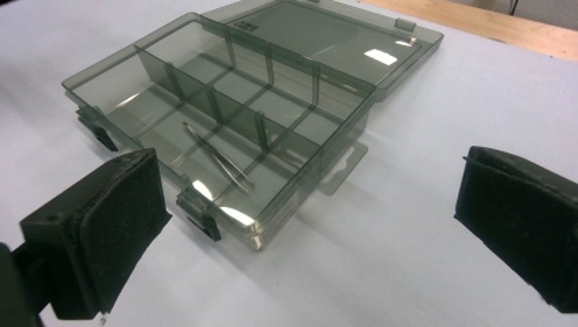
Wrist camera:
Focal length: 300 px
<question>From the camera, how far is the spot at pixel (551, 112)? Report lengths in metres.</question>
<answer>0.229 metres</answer>
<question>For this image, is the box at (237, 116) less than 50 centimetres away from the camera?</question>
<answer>yes</answer>
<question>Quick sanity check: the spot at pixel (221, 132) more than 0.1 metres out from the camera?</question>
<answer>yes</answer>
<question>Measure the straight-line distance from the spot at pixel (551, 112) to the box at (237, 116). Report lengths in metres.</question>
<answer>0.241 metres</answer>
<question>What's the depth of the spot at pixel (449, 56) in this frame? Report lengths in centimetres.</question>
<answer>28.1 centimetres</answer>
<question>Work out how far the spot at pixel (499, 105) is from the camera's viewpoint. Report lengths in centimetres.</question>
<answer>23.7 centimetres</answer>
